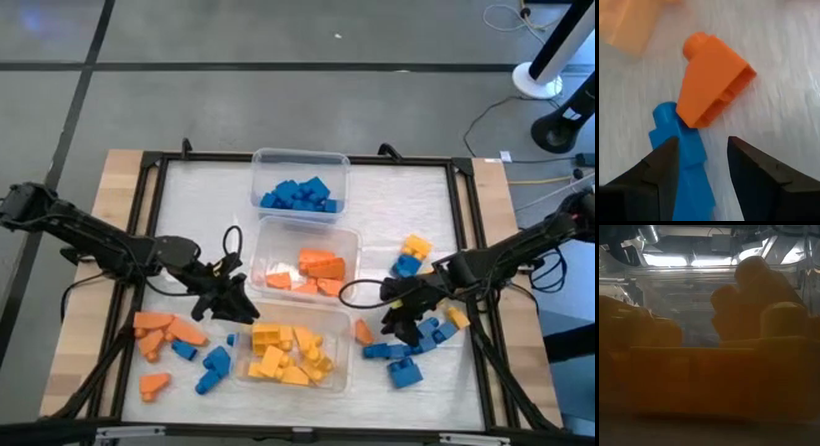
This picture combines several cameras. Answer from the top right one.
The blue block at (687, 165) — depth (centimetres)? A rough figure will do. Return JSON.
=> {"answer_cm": 16}
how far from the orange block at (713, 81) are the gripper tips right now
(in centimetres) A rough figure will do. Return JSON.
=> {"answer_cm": 5}
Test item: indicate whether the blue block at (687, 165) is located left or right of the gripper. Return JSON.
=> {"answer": "left"}
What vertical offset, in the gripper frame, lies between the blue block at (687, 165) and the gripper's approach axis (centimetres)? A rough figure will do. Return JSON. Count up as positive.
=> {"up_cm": -4}
